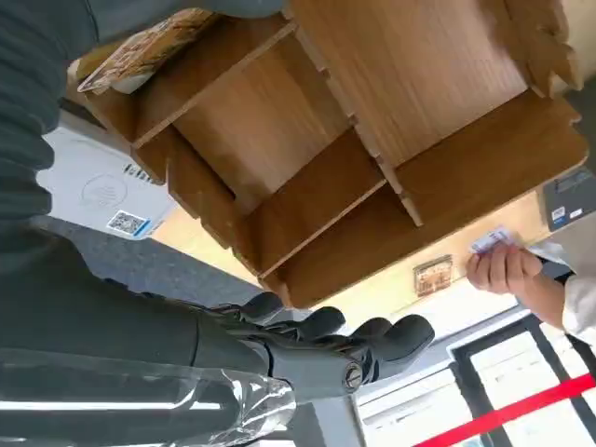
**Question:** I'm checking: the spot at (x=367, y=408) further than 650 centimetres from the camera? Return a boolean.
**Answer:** false

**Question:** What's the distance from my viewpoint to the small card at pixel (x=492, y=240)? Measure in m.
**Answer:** Estimated at 0.540 metres.

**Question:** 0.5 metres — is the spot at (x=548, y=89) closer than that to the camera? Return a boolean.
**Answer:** true

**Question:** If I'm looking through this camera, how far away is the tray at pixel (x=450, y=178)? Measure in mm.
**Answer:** Approximately 239 millimetres.

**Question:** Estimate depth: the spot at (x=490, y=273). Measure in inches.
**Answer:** 21.7 inches.

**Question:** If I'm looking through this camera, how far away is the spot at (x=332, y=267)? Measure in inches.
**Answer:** Estimated at 10.1 inches.

